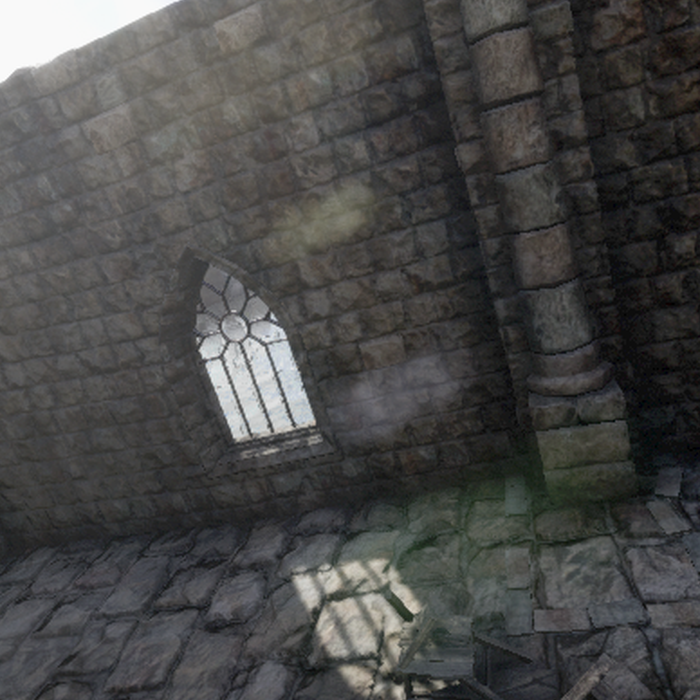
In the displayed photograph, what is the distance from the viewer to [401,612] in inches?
209

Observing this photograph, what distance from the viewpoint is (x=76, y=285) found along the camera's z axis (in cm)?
803

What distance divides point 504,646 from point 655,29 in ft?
19.8

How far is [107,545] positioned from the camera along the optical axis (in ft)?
31.3

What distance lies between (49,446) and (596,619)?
7950 mm

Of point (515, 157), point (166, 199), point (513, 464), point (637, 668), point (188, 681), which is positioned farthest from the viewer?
point (513, 464)

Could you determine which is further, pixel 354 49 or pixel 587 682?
pixel 354 49

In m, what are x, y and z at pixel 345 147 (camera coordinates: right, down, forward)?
(-0.05, -2.40, 6.54)

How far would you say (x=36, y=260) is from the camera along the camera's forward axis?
8008mm

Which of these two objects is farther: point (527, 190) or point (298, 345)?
point (298, 345)

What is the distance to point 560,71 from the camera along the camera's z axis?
5489 millimetres

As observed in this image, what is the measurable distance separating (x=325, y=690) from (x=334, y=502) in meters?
2.92

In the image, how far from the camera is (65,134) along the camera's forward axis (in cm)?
712

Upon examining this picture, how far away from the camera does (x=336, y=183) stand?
6.73 m

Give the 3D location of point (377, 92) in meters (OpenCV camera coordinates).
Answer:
(0.31, -2.91, 6.24)

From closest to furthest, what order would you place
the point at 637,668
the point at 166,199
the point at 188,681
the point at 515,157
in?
1. the point at 637,668
2. the point at 515,157
3. the point at 188,681
4. the point at 166,199

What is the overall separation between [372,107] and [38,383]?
6.44 m

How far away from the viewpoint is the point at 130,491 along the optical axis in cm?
931

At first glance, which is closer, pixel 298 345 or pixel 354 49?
pixel 354 49

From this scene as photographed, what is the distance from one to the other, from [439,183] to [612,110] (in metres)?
1.96

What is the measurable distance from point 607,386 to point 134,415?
6.48 m

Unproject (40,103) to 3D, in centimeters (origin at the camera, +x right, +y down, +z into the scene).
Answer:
(-389, -312, 702)

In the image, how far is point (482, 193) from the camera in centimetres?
615
